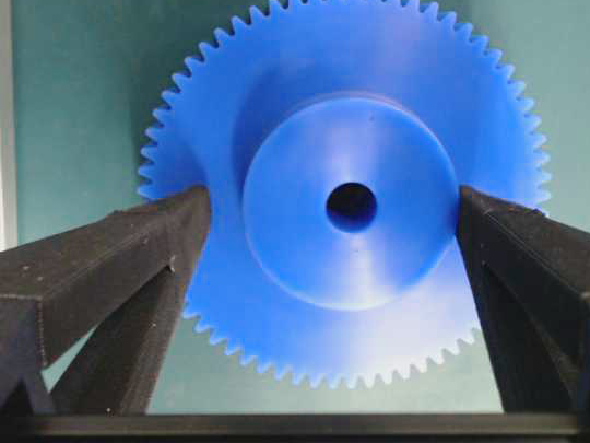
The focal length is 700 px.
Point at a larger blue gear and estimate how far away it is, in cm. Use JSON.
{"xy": [377, 93], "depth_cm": 15.6}
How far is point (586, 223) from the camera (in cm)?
17.3
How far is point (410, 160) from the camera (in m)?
0.14
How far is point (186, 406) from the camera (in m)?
0.18
